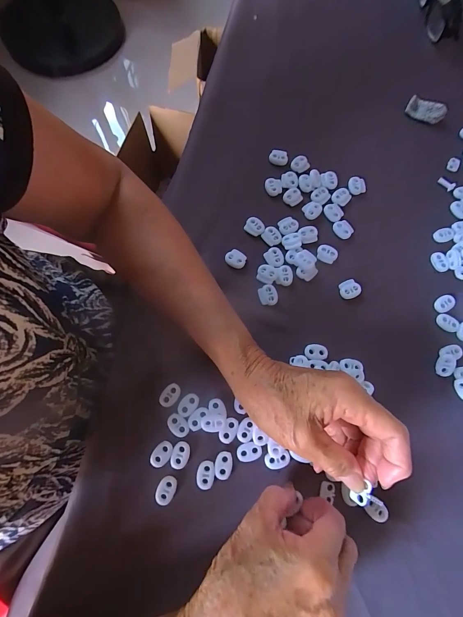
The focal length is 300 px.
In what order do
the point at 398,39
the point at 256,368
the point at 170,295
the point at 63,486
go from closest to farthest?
1. the point at 256,368
2. the point at 170,295
3. the point at 63,486
4. the point at 398,39

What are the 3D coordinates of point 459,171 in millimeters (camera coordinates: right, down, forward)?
(281, -169, 368)

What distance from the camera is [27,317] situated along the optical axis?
0.199 m

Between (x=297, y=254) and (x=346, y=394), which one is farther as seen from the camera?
(x=297, y=254)

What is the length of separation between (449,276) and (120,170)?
0.358 m

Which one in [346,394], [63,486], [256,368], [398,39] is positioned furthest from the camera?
[398,39]

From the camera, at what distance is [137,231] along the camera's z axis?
26.6 cm

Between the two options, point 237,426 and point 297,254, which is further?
point 297,254

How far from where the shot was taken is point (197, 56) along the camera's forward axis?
37.59 inches

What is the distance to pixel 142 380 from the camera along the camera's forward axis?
1.075 ft

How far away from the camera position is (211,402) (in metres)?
0.281

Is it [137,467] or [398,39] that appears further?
[398,39]

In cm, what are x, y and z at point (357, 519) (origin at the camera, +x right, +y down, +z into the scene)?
(11.0, 18.5, 26.1)

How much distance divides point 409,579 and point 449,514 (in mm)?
64

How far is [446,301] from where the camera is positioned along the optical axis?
0.316m

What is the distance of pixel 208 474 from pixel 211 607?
90 millimetres

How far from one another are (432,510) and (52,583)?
323mm

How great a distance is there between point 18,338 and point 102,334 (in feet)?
0.500

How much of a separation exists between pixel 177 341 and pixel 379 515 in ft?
0.841

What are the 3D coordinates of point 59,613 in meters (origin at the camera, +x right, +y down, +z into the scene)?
(-0.130, 0.231, 0.226)

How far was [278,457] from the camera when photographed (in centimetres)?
26.6

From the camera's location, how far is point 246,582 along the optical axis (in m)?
0.186

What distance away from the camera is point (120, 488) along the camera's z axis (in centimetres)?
26.0
